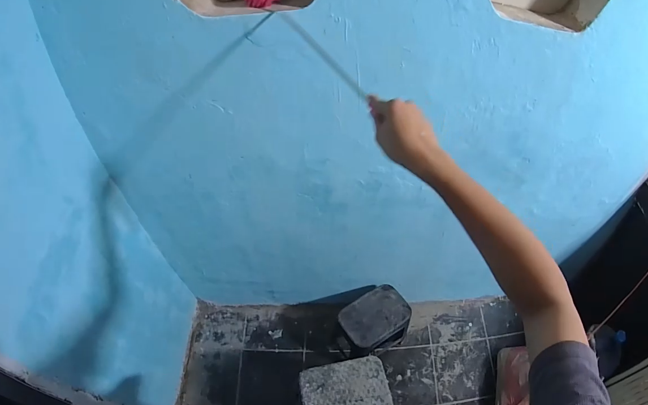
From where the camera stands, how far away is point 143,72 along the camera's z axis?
735 millimetres

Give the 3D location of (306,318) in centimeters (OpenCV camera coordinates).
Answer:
(-8.2, 55.3, 160.9)

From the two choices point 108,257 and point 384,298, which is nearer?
point 108,257

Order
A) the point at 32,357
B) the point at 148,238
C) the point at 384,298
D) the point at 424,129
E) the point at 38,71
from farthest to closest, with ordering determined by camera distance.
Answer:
the point at 384,298 > the point at 148,238 > the point at 38,71 > the point at 32,357 > the point at 424,129

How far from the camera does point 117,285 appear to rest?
98.8cm

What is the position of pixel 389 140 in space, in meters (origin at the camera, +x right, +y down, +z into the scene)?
(0.082, -0.077, 0.427)

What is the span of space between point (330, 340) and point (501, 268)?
4.284 feet

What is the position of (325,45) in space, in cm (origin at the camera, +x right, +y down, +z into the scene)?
(0.7, -34.0, 70.6)

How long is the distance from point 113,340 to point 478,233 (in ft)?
3.598

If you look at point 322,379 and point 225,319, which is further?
point 225,319

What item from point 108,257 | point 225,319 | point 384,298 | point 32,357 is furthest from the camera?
point 225,319

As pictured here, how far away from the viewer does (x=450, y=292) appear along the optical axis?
5.068 feet

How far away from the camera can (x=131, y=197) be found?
3.503 feet

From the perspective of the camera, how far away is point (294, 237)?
1.222 metres

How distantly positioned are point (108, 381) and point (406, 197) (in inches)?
44.29

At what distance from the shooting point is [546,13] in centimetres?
70.3

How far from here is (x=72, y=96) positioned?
0.760 metres

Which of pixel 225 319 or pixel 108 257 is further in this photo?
pixel 225 319

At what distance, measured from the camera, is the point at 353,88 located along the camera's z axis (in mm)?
783

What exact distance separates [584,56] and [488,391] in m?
1.399

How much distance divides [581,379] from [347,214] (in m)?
0.943

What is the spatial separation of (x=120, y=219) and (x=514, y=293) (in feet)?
3.695

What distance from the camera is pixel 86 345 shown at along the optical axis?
777mm
